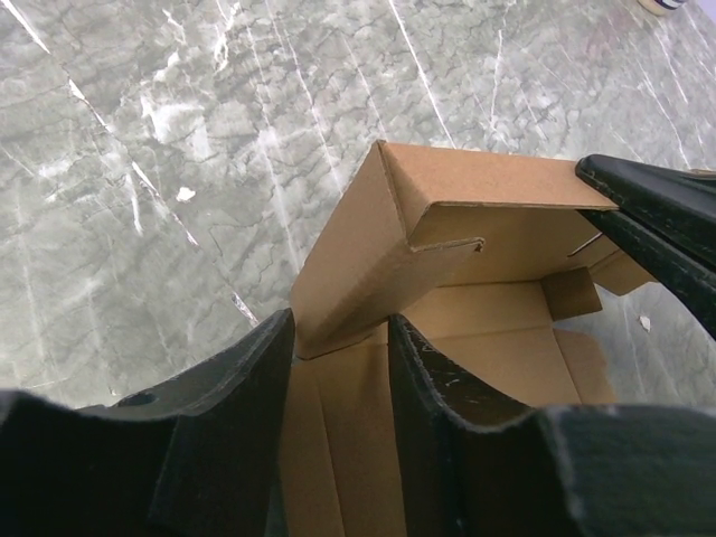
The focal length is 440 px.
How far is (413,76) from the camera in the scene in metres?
0.24

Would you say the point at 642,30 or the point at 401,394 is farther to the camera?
the point at 642,30

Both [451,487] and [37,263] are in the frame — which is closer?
[451,487]

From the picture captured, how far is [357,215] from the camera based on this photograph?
107 millimetres

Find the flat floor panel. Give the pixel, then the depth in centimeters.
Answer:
(492, 347), 18.9 centimeters

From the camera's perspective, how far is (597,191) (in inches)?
4.62

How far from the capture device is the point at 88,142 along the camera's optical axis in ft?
0.52

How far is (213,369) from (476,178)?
72 millimetres

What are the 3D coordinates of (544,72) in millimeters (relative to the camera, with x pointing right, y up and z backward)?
(127, 135, -295)

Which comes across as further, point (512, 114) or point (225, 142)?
point (512, 114)

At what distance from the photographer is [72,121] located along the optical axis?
0.16 meters

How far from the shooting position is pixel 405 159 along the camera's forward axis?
97 millimetres

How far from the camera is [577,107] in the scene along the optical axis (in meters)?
0.29

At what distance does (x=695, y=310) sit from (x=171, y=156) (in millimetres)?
174

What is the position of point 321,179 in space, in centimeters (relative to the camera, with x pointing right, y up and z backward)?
(-1.5, 4.0, -19.2)

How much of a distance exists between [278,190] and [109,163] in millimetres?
62

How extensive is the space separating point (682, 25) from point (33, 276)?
1.856ft

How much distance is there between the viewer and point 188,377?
8.8 cm
